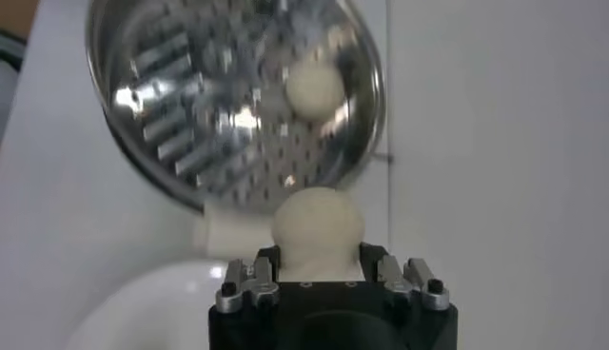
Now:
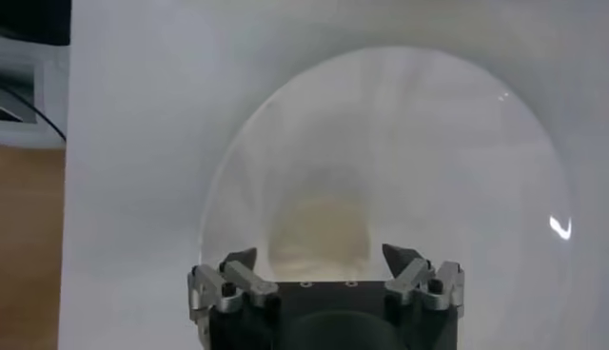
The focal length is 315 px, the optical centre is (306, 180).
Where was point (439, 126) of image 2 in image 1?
[220, 280]
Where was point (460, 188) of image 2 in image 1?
hidden
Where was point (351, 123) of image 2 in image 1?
[161, 284]
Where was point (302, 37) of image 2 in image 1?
[132, 234]
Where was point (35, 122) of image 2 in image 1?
out of view
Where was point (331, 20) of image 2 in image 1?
[152, 223]
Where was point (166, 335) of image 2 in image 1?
out of view
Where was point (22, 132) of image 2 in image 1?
out of view
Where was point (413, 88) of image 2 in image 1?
[202, 260]
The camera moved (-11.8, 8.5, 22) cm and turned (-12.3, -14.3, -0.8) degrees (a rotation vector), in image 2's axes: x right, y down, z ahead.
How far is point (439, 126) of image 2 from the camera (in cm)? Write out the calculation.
Match in image 1: (220, 280)
Lens distortion: small
Without the rotation = (220, 280) rotated by (12.3, 14.3, 0.8) degrees = (302, 206)
Shift in x = 302 − 439 = -137 px
Pixels from centre = 302 − 306 = -4 px
Depth = (focal length × move right − pixels from centre × move ahead) / shift = (315 × (-11.8) − (-4) × 22) / (-137) = (-3717 − (-88)) / (-137) = -3629 / (-137) = 26.5 cm
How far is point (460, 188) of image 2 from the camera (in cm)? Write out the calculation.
Match in image 1: hidden, so can't triangulate
Estimated depth ≈ 26.9 cm
